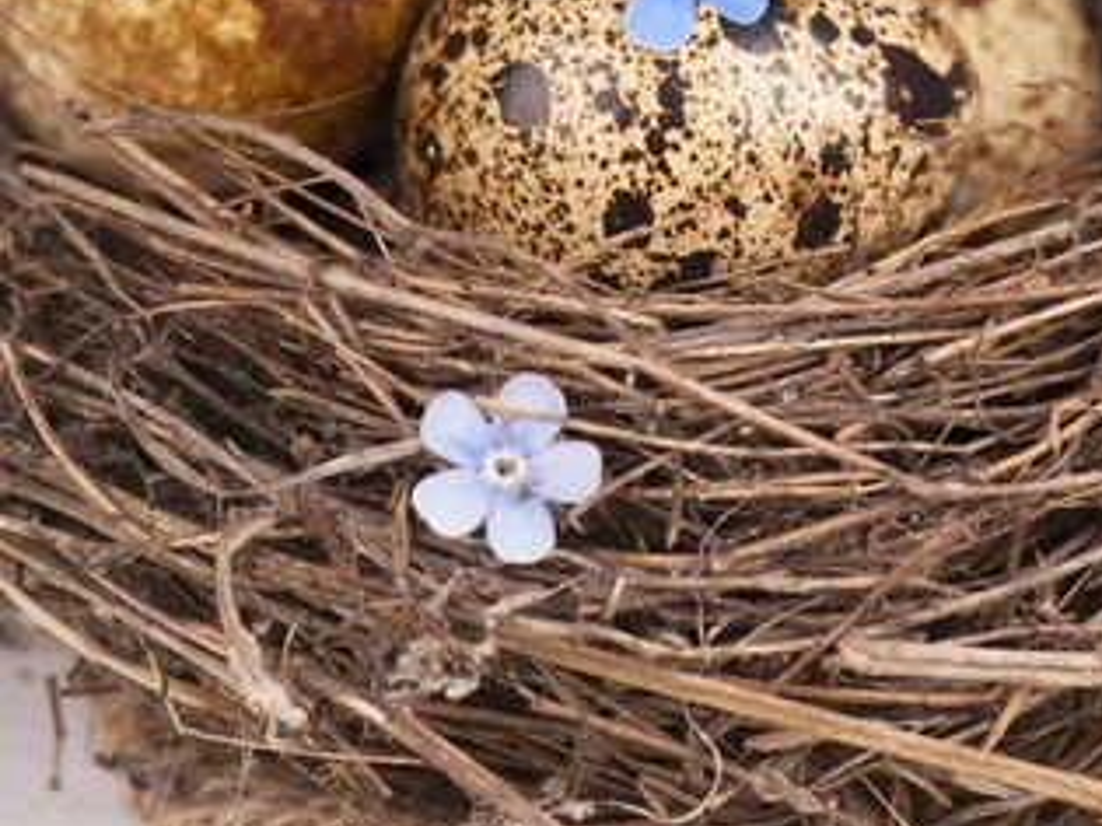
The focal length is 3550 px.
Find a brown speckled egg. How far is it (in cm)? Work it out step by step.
Pixel: (680, 120)
Edges: (400, 106), (974, 127)
Span in the image = sqrt((974 - 400)**2 + (127 - 106)**2) = 574 px
Real span ~ 3.1 cm
Depth = focal length * real span / span in the image = 3550 * 3.1 / 574 = 19.2 cm
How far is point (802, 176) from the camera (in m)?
0.19
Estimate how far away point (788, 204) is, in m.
0.19
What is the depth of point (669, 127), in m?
0.19
